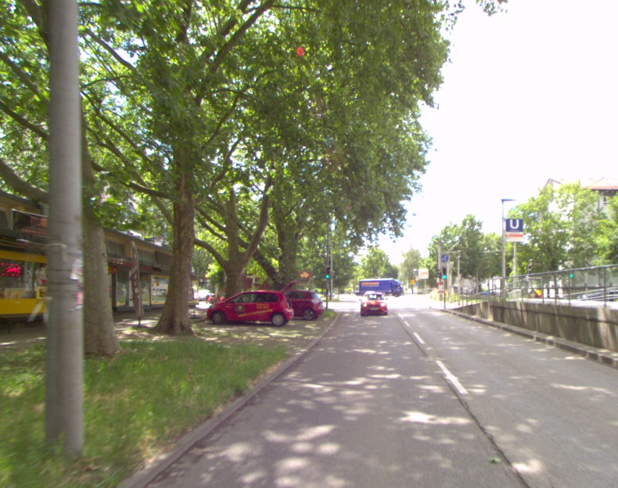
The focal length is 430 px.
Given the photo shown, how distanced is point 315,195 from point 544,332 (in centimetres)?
1325

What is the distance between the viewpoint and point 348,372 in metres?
8.59

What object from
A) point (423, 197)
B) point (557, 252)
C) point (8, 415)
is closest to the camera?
point (8, 415)

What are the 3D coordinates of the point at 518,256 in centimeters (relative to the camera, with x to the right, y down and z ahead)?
(2700, 150, 5154)

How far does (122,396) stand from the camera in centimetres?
617

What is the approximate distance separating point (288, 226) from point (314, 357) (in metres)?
17.4

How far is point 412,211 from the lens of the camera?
78.5 ft

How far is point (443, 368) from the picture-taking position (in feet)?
27.5

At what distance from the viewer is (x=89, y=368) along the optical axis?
7869 mm

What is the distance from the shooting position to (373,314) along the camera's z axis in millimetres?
28015

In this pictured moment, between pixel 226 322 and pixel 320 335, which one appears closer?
pixel 320 335

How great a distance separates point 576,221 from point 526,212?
5.80 m

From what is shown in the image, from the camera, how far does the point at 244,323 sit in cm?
1801

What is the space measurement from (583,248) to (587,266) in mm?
4052

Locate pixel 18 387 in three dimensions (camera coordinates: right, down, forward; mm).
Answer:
(-3808, 1974, 6309)

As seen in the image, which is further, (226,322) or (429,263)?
(429,263)

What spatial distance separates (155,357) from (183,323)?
5.24 metres

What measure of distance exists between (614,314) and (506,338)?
4427 mm

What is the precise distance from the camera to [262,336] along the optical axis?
15.0 m

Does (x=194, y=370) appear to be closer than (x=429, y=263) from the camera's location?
Yes

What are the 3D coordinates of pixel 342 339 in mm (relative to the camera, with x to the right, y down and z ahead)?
(1254, 3295, 14528)

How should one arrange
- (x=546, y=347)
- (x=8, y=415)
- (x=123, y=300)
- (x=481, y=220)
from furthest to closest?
(x=481, y=220)
(x=123, y=300)
(x=546, y=347)
(x=8, y=415)

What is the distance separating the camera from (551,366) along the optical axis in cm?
774
